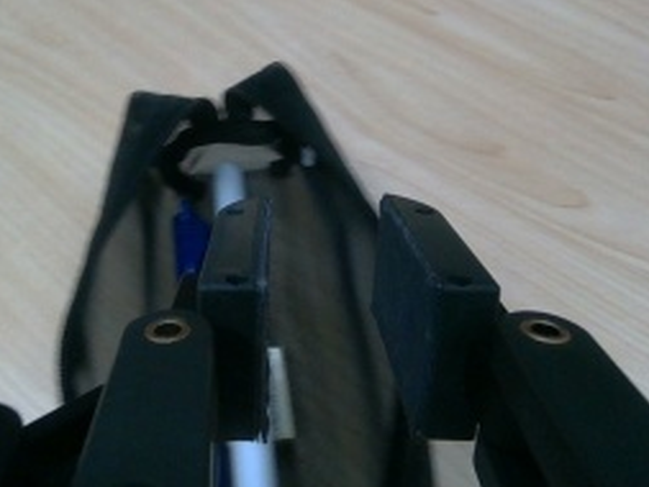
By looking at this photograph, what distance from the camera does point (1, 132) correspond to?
262mm

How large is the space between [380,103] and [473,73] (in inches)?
2.01

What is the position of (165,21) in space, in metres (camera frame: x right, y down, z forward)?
(-0.089, -0.124, 0.299)

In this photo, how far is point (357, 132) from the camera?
0.871ft

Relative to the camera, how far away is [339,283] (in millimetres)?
230

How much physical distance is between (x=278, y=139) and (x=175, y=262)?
67 millimetres

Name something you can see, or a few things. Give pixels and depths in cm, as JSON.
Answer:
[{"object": "silver pen", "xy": [229, 185], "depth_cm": 24.1}, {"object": "case", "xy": [124, 203], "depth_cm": 16.0}, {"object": "blue pen", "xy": [191, 231], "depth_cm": 22.4}]

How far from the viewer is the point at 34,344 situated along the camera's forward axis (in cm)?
21.3

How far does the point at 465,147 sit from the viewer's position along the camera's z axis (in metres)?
0.263

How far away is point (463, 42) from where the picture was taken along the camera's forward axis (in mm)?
295

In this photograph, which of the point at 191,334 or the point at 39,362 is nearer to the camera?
the point at 191,334

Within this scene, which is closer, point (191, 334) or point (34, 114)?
point (191, 334)

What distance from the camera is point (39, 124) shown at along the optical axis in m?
0.264

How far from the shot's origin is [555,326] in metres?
0.075

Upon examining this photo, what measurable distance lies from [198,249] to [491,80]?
16.8cm

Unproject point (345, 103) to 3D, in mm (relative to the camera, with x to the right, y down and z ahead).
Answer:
(10, -69, 274)

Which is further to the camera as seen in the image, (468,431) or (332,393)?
(332,393)

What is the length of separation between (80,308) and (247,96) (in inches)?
3.64
